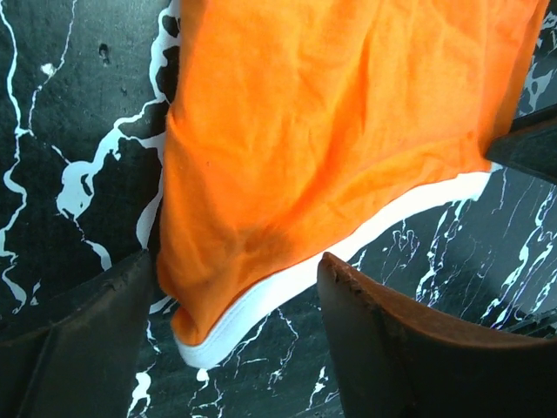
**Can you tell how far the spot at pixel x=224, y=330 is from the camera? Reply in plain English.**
I'd say 158 millimetres.

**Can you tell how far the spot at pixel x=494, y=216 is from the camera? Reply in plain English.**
I'd say 292 millimetres.

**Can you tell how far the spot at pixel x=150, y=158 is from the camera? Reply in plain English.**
I'd say 128 millimetres.

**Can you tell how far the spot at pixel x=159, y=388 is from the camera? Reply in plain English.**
I'd say 184 millimetres.

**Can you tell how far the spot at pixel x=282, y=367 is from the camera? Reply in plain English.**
I'd say 234 millimetres.

